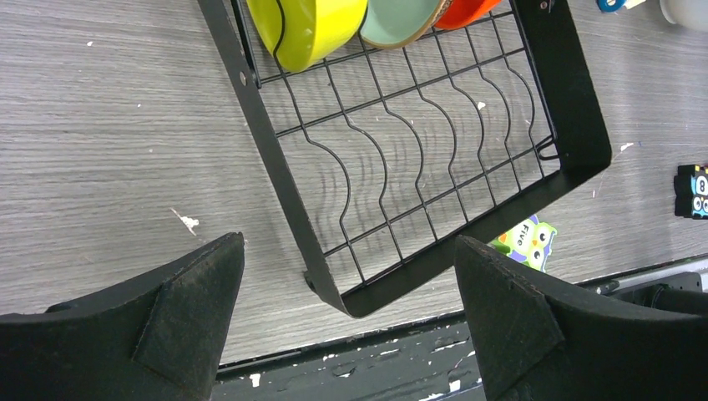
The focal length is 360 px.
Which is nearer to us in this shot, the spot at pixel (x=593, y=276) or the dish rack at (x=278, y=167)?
The closer one is the dish rack at (x=278, y=167).
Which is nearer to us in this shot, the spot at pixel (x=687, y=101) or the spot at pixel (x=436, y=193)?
The closer one is the spot at pixel (x=436, y=193).
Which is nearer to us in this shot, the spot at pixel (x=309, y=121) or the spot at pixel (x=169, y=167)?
The closer one is the spot at pixel (x=169, y=167).
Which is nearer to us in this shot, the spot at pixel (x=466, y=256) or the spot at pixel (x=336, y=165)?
The closer one is the spot at pixel (x=466, y=256).
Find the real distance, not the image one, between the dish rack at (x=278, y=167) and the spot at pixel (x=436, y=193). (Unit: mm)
They're about 160 millimetres apart.
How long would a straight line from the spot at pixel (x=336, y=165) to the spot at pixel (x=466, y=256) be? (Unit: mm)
Close to 168 millimetres.
